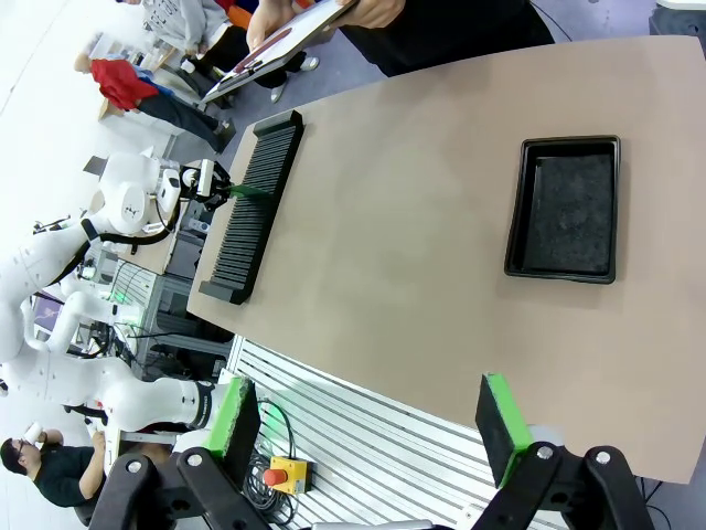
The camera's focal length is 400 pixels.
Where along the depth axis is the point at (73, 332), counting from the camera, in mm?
about 1503mm

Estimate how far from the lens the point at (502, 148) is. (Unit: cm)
about 53.7cm

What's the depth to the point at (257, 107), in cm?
about 348.5cm

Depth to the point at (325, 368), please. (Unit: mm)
about 658mm

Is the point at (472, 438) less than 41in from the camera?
yes

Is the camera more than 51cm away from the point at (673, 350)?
no

